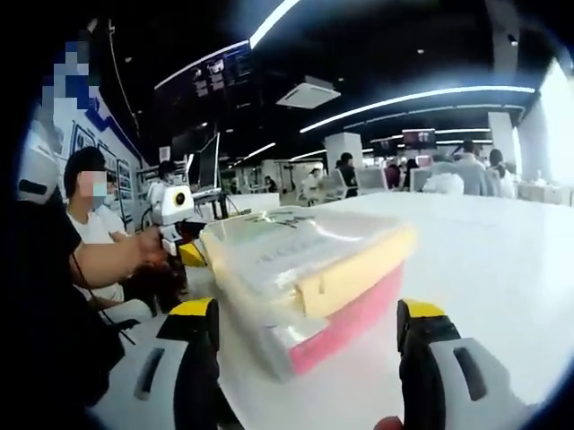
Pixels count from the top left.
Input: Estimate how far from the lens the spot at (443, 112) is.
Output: ~134.2 inches.
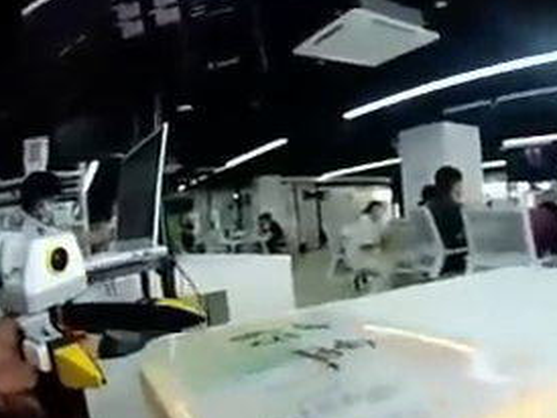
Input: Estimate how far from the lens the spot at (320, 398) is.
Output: ~6.7 inches.
